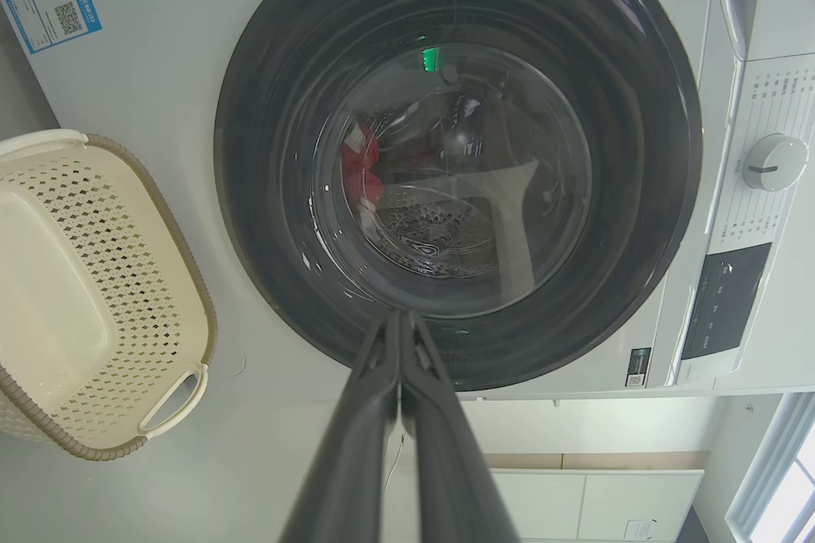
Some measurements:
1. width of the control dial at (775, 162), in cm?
4.9 cm
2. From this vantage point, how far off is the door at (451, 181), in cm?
Roughly 43.8 cm.
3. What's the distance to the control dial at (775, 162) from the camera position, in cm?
I'd estimate 31.9 cm.
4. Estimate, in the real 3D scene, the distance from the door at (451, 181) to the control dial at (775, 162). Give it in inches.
The distance is about 11.9 in.
